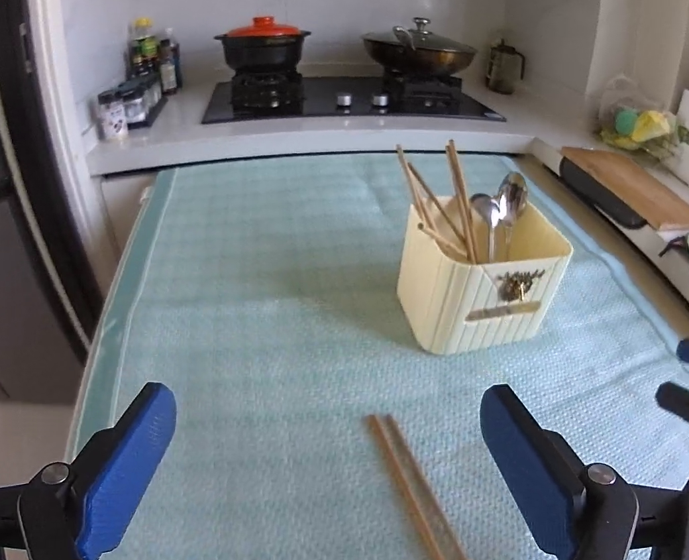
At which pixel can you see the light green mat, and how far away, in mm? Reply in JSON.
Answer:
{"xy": [263, 301], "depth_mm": 481}

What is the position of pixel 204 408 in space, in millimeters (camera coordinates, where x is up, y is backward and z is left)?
(-123, -362, 133)

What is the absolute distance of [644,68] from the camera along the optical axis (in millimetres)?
805

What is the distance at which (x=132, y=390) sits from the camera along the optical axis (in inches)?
14.44

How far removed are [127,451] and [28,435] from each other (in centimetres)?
141.7

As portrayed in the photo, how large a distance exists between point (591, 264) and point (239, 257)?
534mm

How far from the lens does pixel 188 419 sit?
0.35 m

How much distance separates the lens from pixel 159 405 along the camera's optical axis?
4.03 inches

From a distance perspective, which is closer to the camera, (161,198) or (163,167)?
(161,198)

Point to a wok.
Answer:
(419, 50)

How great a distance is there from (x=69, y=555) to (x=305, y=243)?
1.775ft

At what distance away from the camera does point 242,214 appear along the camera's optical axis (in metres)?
0.63

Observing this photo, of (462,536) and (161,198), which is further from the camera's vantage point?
(161,198)

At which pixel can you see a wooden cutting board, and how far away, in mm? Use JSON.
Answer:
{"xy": [634, 189], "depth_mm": 642}

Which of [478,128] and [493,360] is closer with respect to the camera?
[493,360]

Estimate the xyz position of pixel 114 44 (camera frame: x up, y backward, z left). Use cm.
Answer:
(61.0, -80.3, 58.7)

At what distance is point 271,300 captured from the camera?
0.48m

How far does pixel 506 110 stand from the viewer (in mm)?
1030

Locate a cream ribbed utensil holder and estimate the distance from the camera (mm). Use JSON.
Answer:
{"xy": [485, 288], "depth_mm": 371}

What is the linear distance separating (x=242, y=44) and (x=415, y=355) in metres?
0.82

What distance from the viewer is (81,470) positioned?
67 mm
